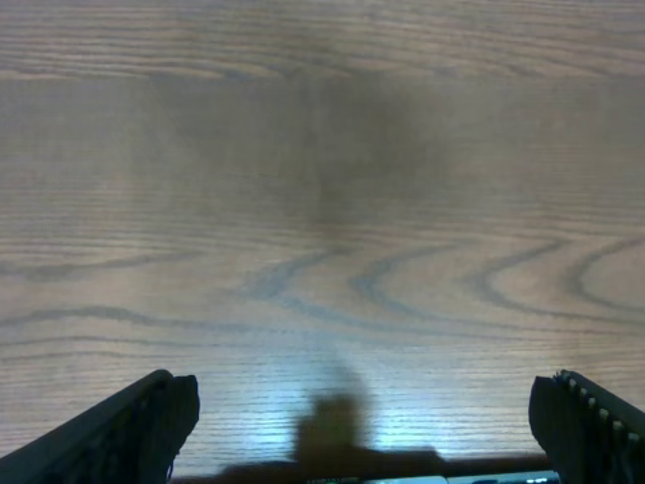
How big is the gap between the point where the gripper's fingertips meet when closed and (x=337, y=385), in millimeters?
322

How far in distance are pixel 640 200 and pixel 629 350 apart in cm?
15.3

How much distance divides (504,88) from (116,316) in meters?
0.45

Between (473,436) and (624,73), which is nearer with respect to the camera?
(473,436)

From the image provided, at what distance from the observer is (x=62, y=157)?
449 mm

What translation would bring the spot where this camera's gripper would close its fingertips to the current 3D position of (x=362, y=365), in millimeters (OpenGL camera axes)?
(29, -80, -309)

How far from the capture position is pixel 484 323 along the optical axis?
0.40 metres

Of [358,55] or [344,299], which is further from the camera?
[358,55]

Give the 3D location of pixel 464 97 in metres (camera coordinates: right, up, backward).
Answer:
(0.148, 0.151, -0.442)

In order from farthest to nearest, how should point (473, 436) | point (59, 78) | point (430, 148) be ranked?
1. point (59, 78)
2. point (430, 148)
3. point (473, 436)

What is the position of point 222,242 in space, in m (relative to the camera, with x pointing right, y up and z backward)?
(-0.094, -0.001, -0.428)

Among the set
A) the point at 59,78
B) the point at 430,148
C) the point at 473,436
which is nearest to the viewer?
the point at 473,436

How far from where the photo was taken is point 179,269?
1.396ft

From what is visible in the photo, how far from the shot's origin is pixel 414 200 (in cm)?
42.7

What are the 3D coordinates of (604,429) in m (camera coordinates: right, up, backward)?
(0.049, -0.033, -0.071)

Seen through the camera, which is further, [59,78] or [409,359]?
[59,78]

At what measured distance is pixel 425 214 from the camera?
0.42 metres

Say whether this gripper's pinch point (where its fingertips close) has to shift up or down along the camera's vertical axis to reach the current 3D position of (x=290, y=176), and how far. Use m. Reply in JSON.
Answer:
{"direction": "up", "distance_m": 0.098}

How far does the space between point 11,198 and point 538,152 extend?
519mm

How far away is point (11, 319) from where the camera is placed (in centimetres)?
42.6

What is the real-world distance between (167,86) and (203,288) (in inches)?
8.20

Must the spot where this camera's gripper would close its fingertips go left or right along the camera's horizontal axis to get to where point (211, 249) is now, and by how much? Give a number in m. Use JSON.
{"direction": "left", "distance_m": 0.113}

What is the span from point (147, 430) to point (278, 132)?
15.21 inches

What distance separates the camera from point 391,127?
1.444 ft

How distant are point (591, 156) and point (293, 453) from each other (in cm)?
41.5

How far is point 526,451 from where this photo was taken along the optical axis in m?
0.38

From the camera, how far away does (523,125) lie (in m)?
0.43
